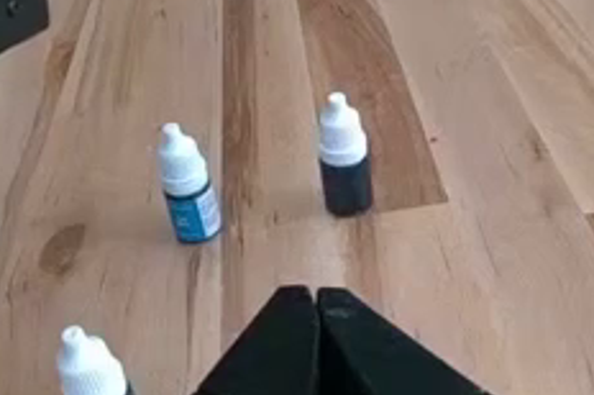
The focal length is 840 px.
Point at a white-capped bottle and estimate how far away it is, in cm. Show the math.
Location: (185, 175)
Edge pixels: (172, 125), (201, 239)
Apparent size = √((201 - 172)² + (239 - 125)²) = 118 px
Real size ≈ 4.7 cm
Depth = focal length × real size / apparent size = 840 × 4.7 / 118 = 33.5 cm
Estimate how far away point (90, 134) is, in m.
0.412
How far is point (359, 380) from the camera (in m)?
0.079
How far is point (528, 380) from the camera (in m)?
0.246
